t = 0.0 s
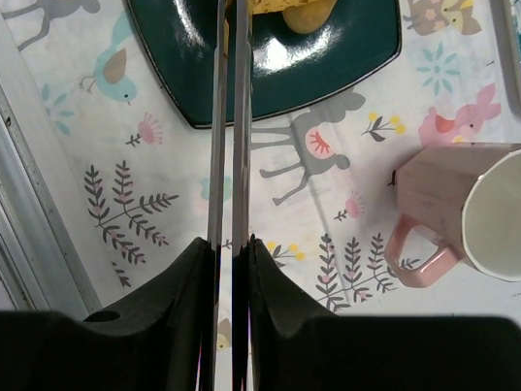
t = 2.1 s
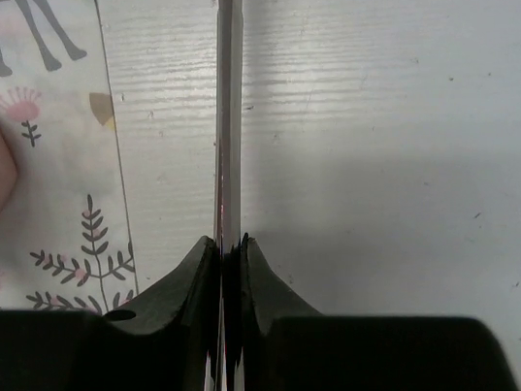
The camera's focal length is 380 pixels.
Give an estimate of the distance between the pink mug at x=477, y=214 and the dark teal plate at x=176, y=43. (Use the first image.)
Approximately 23.1 centimetres.

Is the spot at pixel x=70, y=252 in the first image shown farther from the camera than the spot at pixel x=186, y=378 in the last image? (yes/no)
Yes.

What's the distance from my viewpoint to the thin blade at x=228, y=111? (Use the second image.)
Approximately 17.5 centimetres.

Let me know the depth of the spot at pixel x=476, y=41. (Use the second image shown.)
Approximately 16.0 centimetres.

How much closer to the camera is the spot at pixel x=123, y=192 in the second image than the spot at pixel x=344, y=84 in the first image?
10.3 centimetres.

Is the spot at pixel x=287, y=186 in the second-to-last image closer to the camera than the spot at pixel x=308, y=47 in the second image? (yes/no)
No.

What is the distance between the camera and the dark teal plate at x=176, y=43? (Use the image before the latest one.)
Approximately 26.8 centimetres.

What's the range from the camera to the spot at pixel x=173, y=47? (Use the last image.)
Approximately 17.3 centimetres.

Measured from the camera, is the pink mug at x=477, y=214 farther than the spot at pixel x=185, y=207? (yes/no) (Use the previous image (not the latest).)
No.

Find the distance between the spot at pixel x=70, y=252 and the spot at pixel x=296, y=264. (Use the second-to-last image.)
Approximately 18.9 centimetres.

